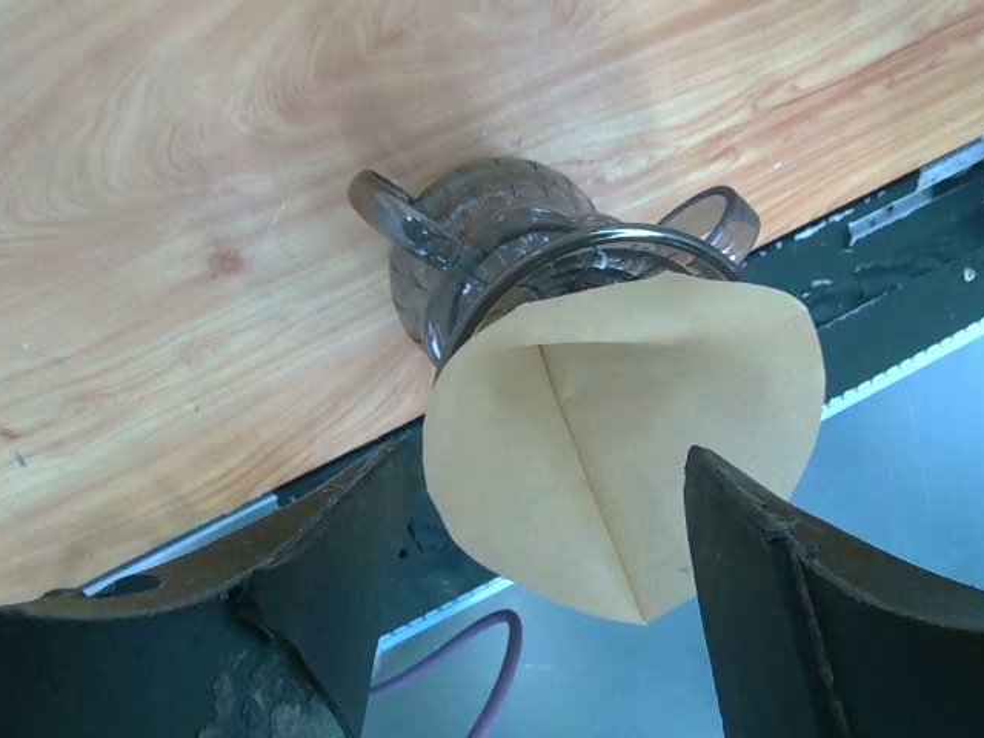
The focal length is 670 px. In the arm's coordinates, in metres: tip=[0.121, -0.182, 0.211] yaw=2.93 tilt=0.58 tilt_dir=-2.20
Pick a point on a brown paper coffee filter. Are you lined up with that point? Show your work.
Brown paper coffee filter: pixel (635, 369)
Where the gripper would land: (509, 390)
Offset right in the image ≈ 0.041 m
Offset up in the image ≈ -0.002 m
Image right, in the arm's axes = (cos(yaw), sin(yaw)) = (cos(2.93), sin(2.93)) = (-0.978, 0.210)
Image up, in the arm's axes = (-sin(yaw), cos(yaw)) = (-0.210, -0.978)
Move = offset right · image right + offset up · image up = 0.041 · (-0.978, 0.210) + (-0.002) · (-0.210, -0.978) = (-0.040, 0.011) m
New position = tip + move = (0.121, -0.182) + (-0.040, 0.011) = (0.081, -0.171) m
Distance to move = √((-0.040)² + 0.011²) = 0.041 m
Lined up (within 0.02 m)? 0.041 ≥ 0.02, so no
